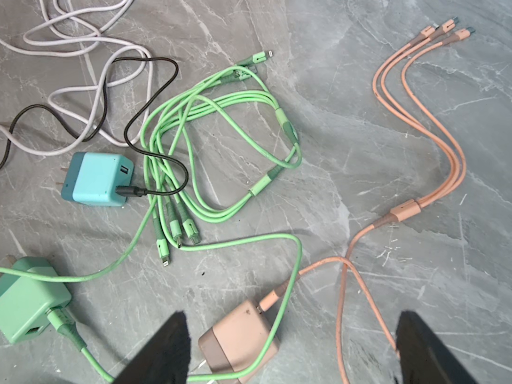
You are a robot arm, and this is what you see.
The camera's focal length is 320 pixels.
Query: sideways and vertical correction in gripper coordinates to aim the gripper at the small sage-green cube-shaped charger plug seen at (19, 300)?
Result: Left by 0.205 meters, then down by 0.118 meters.
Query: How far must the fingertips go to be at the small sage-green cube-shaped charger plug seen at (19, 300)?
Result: 0.259 meters.
